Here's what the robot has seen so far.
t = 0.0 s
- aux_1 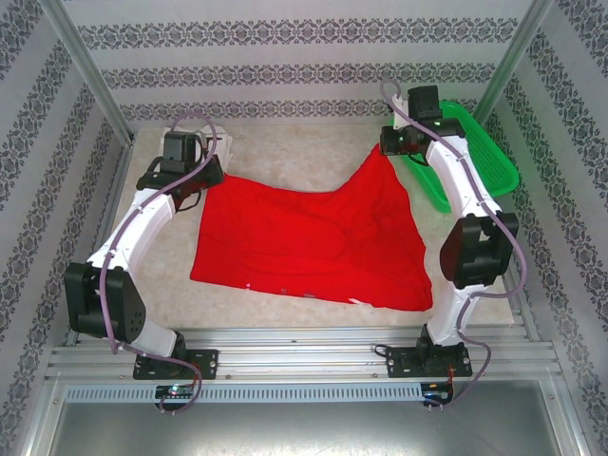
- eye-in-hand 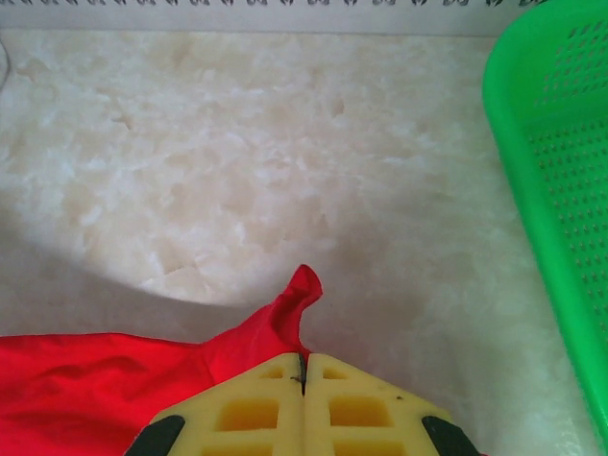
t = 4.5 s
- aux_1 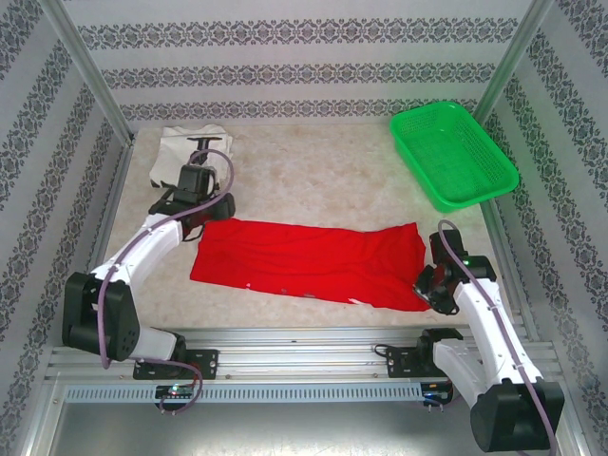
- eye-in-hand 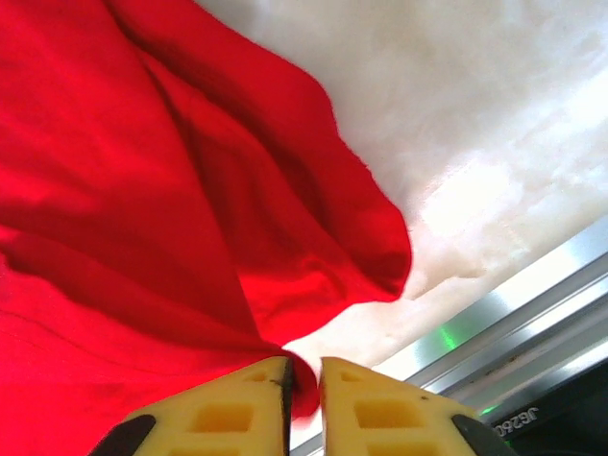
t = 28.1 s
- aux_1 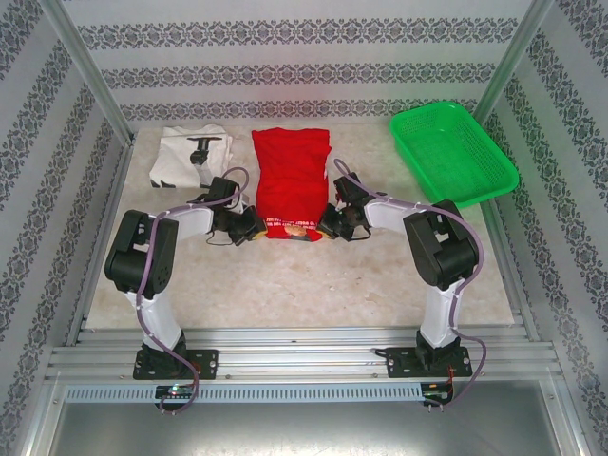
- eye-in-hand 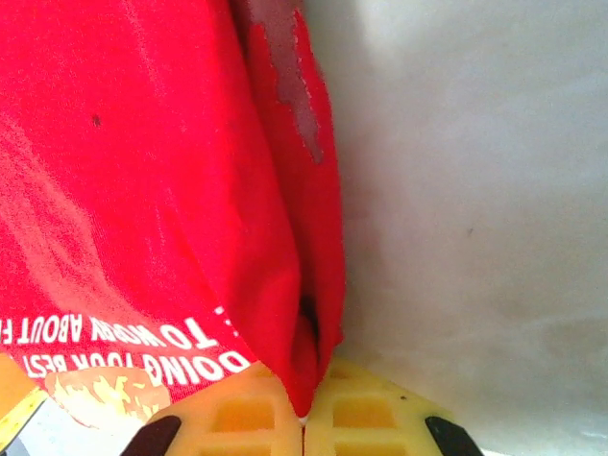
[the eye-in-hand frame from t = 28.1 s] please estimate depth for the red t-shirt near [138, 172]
81 millimetres
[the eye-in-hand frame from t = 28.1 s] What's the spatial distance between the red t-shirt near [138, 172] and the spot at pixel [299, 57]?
43 millimetres
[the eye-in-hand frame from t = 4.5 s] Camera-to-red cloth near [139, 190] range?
129 millimetres
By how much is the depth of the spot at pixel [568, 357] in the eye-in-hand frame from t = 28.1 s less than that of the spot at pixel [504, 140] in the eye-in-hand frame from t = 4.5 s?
68 millimetres
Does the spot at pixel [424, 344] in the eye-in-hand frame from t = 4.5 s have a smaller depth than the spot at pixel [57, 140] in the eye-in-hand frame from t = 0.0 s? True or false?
True
